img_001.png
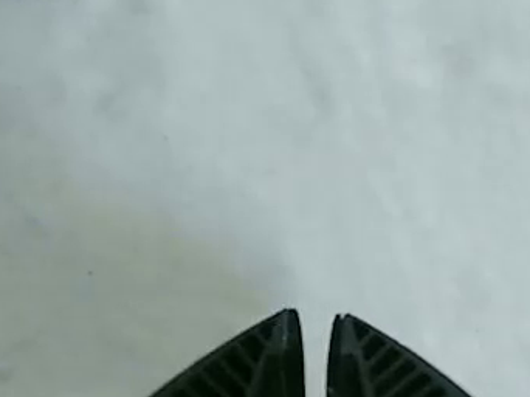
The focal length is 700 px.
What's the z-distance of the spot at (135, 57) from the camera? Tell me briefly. Roughly 14.4 cm.
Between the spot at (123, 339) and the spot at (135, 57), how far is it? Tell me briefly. approx 5.7 cm
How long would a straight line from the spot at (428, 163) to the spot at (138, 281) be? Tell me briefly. Looks like 6.4 cm.
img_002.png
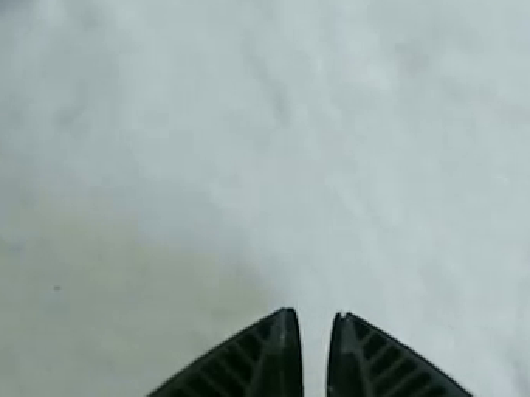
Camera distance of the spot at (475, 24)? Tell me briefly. Roughly 14.1 cm from the viewpoint.
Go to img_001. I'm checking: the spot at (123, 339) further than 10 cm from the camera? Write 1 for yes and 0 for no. 1
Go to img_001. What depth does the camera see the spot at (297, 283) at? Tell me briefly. The spot at (297, 283) sits about 14.5 cm away.
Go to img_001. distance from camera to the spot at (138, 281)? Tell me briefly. About 14.7 cm.
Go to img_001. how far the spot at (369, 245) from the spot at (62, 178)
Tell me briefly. approx 6.3 cm
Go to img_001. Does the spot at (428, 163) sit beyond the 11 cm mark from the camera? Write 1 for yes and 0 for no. 1
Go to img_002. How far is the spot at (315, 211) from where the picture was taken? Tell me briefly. 14.5 cm or so.
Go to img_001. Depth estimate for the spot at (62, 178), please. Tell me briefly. Looks like 14.7 cm.
